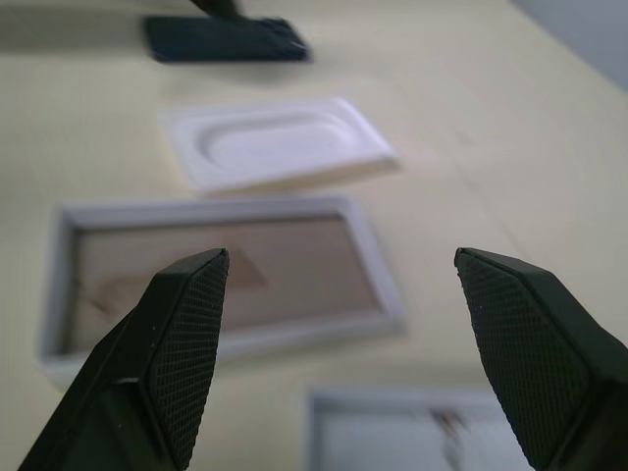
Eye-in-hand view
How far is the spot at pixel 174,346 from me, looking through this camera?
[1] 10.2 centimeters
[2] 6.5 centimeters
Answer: [2]
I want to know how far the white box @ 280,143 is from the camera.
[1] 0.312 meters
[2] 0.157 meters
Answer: [1]
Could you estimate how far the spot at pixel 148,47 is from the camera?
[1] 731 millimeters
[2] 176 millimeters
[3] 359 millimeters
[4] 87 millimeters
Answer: [3]
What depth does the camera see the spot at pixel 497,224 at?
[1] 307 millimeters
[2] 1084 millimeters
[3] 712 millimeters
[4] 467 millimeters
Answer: [1]
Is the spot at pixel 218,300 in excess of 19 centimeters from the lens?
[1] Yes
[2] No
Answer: [2]
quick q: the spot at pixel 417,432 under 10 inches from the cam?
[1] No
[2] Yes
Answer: [2]
